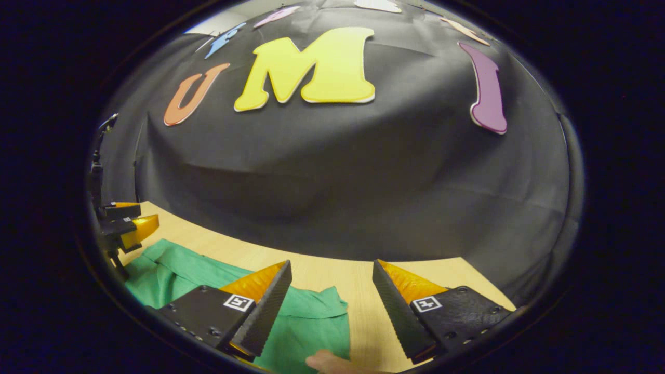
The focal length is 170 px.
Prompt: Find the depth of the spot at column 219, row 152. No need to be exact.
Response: Depth: 34cm.

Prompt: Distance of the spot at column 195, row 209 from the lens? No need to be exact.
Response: The spot at column 195, row 209 sits about 41cm away.

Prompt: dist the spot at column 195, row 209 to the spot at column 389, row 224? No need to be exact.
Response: 59cm

